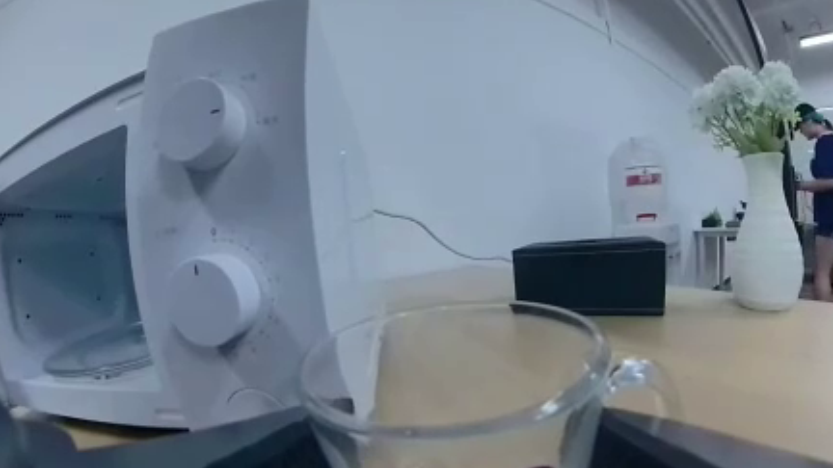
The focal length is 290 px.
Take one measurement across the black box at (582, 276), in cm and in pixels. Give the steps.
Real size ≈ 19.8 cm
Edges: (515, 276), (664, 276)
Size in the image = 664 − 515 = 149 px
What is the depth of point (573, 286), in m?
0.378
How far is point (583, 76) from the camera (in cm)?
145.5
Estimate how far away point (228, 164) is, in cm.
10.3
